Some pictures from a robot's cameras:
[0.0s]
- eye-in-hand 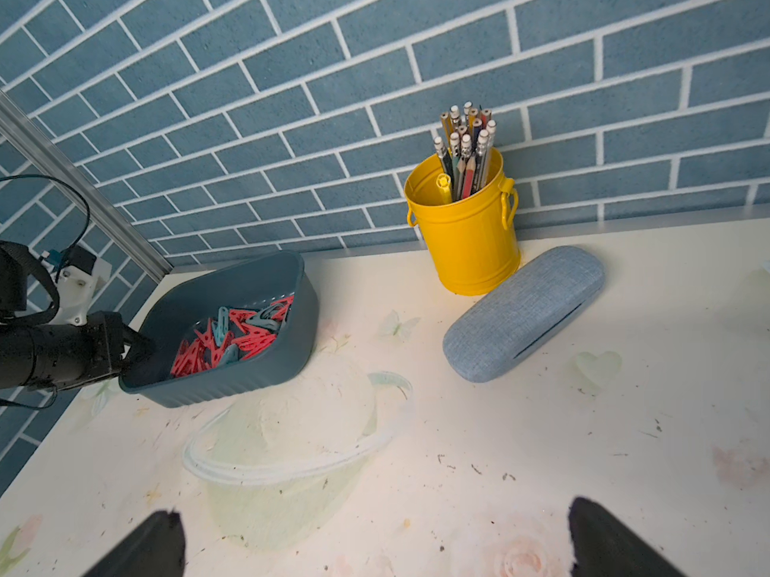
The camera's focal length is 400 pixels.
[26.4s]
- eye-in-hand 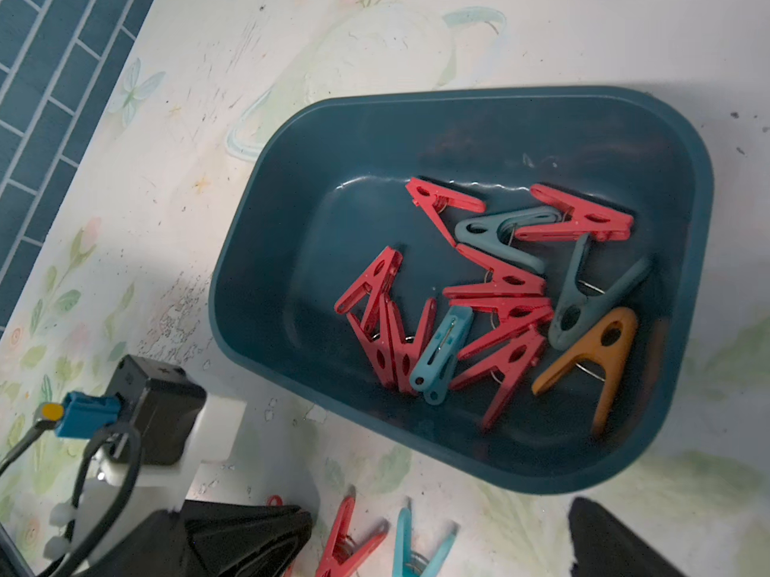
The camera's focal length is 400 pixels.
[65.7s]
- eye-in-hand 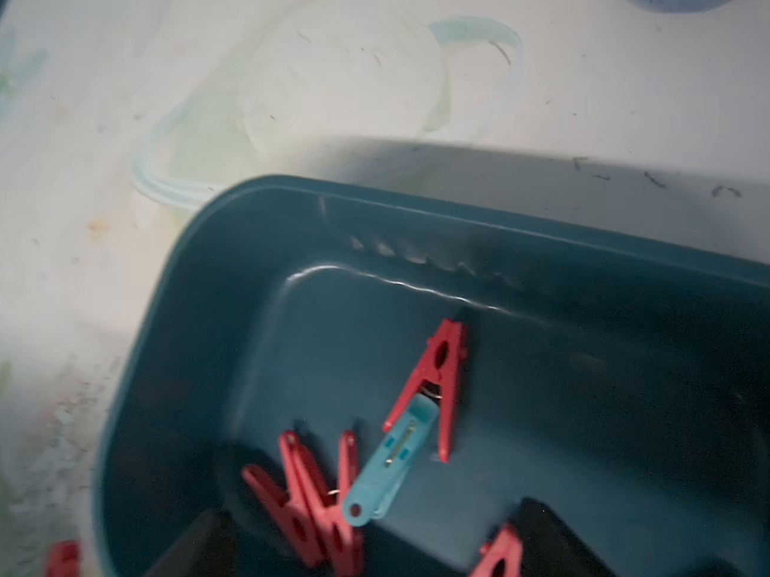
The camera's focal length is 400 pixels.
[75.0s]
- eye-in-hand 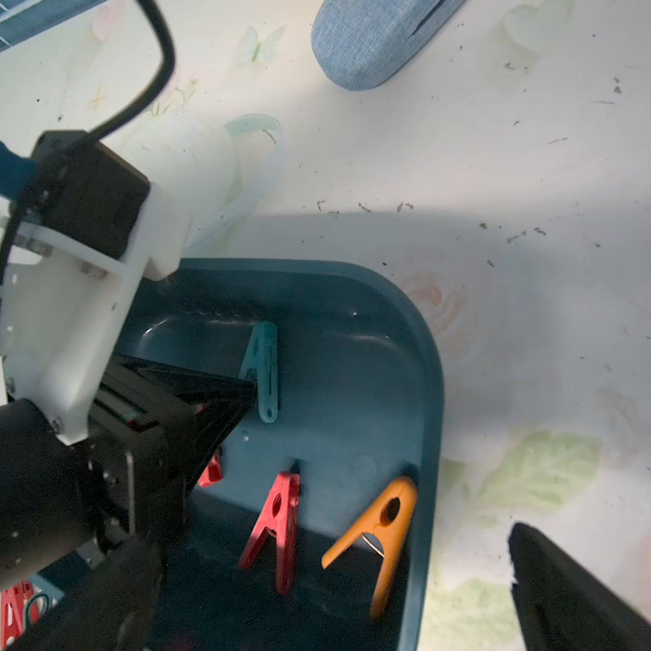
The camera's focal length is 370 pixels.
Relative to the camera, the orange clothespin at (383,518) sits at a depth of 7.0 inches.
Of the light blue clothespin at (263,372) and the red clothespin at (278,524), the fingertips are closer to the red clothespin.
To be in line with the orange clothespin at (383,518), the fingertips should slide 1.1 inches right.
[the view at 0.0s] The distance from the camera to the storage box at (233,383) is 18.5 inches.
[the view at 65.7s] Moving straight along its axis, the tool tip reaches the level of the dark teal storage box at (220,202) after 4.1 inches.
